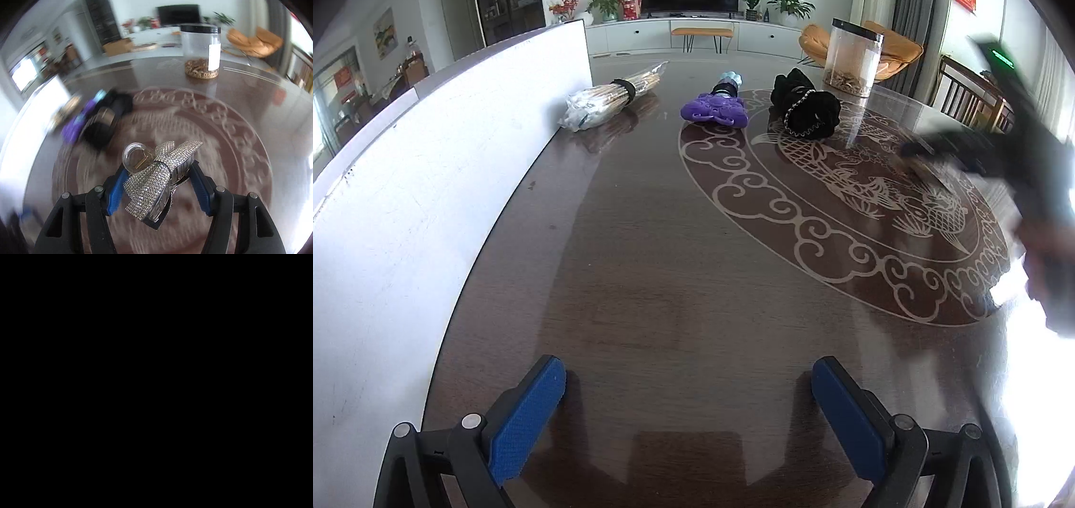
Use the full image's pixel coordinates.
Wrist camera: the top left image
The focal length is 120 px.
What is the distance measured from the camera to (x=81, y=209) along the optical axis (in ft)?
0.19

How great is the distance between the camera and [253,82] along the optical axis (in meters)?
0.20

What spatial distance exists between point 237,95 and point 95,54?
4.41 m

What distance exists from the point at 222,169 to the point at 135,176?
0.10 meters

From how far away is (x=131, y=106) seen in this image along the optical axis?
188mm

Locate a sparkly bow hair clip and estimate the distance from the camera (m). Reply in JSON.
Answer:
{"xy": [157, 176], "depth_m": 0.085}

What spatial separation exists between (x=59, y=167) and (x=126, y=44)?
2.80m

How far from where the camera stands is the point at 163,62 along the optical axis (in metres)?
0.30

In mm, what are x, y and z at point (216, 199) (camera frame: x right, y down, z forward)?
(39, 43, 65)

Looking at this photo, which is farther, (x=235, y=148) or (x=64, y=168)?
(x=64, y=168)

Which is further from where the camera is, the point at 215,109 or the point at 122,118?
the point at 122,118

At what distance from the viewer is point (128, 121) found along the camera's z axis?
0.19 m

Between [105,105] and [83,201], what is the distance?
0.14 metres

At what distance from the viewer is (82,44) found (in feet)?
8.53

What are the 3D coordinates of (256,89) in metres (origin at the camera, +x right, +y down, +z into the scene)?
(0.219, -0.099, 0.187)

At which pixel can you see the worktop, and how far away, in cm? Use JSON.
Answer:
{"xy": [225, 127], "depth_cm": 15.2}

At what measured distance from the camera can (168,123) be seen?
17.3cm

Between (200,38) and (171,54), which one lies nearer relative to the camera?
(200,38)

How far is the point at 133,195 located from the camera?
0.260 ft
